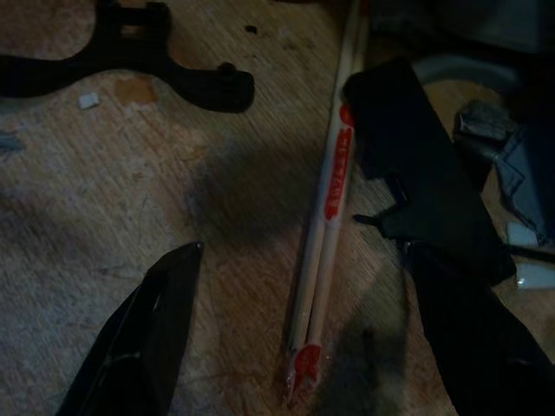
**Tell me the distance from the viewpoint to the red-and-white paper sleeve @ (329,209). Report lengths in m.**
0.11

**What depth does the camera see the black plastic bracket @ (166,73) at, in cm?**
12

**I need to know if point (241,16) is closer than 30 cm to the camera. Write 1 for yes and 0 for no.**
1

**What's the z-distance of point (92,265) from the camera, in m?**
0.11

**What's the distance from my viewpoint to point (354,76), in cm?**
12

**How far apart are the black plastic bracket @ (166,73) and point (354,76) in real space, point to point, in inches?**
3

